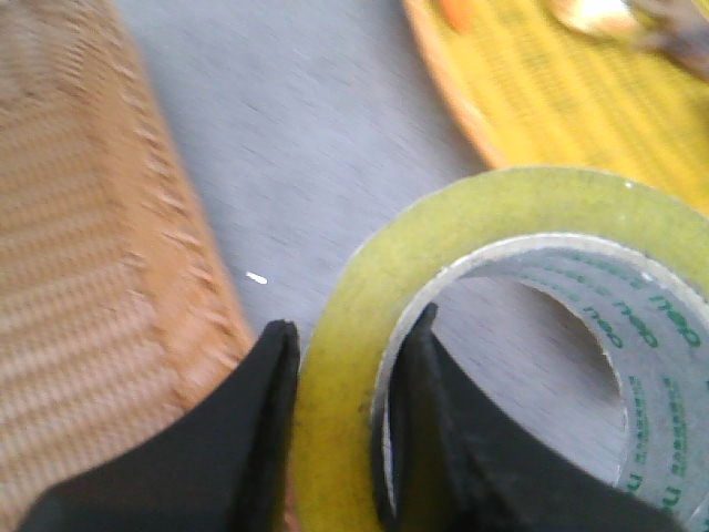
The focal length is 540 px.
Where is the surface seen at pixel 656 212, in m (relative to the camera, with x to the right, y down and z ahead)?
(0.063, -0.006, 0.115)

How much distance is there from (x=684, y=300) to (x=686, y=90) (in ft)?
1.239

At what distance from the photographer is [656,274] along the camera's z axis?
0.113m

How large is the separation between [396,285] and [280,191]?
25.4 cm

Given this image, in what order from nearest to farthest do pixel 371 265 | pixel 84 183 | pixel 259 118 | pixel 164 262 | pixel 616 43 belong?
pixel 371 265
pixel 164 262
pixel 84 183
pixel 259 118
pixel 616 43

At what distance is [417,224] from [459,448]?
5.3 centimetres

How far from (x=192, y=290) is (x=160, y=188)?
0.056m

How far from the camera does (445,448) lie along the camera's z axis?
0.252 ft

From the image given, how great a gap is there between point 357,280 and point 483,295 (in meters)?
0.232

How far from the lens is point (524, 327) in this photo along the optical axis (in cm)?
32.6

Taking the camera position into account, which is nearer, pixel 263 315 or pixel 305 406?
pixel 305 406

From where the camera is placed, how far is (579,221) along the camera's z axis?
115 millimetres

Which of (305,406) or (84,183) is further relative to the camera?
(84,183)

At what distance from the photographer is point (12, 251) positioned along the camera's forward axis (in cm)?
30.5

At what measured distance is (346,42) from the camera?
0.432 m

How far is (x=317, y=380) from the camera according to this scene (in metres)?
0.112

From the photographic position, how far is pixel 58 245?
309 millimetres

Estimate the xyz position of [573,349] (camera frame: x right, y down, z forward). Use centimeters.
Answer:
(12.9, 6.4, 32.2)

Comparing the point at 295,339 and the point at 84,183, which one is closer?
the point at 295,339

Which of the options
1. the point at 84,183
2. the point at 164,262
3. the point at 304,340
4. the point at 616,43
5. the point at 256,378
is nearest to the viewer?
the point at 256,378

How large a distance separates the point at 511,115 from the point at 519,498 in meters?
0.368

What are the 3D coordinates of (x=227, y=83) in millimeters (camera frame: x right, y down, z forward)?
(-94, -115, 399)

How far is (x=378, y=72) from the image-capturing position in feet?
1.373
